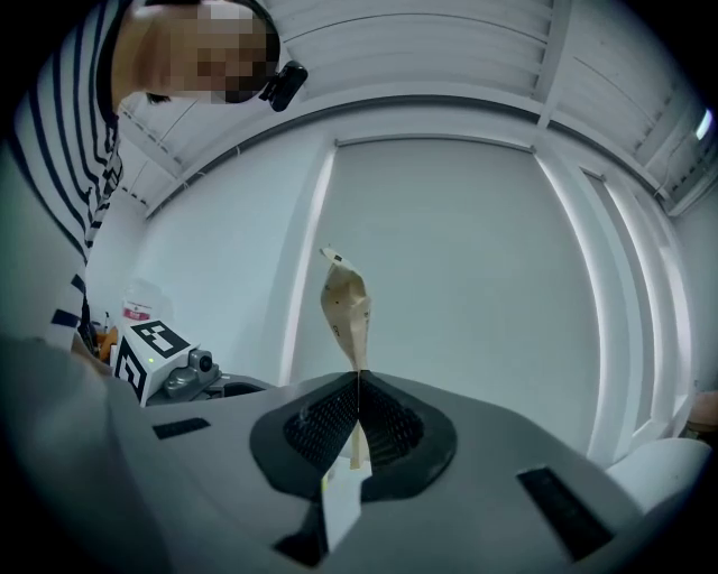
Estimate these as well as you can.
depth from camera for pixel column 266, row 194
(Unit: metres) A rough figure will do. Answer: Pixel column 266, row 194 sits about 0.77 m away.
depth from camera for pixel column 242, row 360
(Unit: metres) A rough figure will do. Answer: Pixel column 242, row 360 sits about 0.49 m away.
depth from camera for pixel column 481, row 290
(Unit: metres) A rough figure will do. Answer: Pixel column 481, row 290 sits about 0.57 m away.
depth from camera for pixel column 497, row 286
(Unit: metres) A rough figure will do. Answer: Pixel column 497, row 286 sits about 0.56 m away.
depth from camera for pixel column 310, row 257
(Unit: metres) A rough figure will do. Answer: Pixel column 310, row 257 sits about 0.76 m away.
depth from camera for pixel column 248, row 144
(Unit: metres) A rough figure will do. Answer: Pixel column 248, row 144 sits about 1.07 m away.
